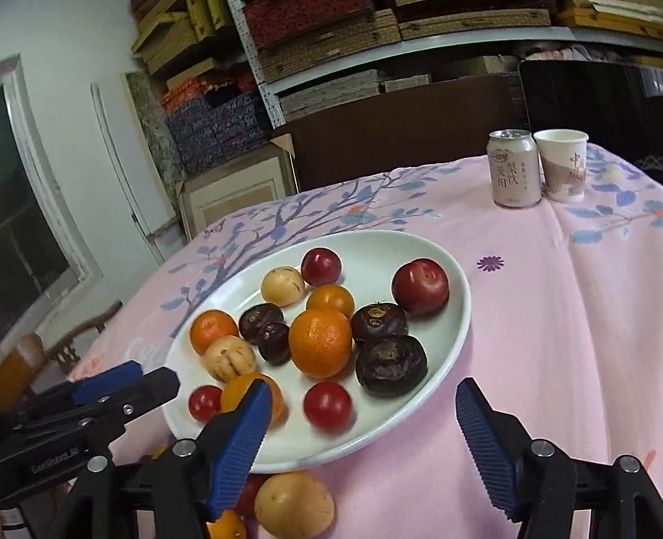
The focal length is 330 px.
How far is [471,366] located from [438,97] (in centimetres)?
104.1

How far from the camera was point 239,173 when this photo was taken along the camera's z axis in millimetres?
1290

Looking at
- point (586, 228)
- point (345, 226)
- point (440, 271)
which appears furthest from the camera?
point (345, 226)

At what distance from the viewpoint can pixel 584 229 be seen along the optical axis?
26.2cm

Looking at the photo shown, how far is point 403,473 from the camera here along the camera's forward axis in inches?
5.80

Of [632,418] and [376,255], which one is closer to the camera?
[632,418]

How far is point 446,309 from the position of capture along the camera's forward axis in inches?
8.57

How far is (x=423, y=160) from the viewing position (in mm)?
1072

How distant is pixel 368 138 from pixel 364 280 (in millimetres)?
937

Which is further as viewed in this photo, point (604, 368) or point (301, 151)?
point (301, 151)

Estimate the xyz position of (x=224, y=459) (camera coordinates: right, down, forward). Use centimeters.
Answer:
(-2.9, 4.7, 7.0)

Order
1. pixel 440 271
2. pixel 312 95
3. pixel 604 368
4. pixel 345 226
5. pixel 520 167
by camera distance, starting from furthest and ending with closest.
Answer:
1. pixel 312 95
2. pixel 345 226
3. pixel 520 167
4. pixel 440 271
5. pixel 604 368

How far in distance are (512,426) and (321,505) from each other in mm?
106

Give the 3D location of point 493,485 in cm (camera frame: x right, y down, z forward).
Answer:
(4.0, 5.4, 6.1)

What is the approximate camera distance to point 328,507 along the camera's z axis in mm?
129

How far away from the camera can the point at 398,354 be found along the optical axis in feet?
0.601

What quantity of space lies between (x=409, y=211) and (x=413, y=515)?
0.365 m

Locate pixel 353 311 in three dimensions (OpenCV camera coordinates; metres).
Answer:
(0.017, 0.032, 0.247)

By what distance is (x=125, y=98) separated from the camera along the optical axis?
1162 mm

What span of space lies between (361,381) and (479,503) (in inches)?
3.91

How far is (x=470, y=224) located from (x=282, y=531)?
347 mm

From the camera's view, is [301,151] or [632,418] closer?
[632,418]

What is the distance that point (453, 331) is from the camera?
0.184 metres
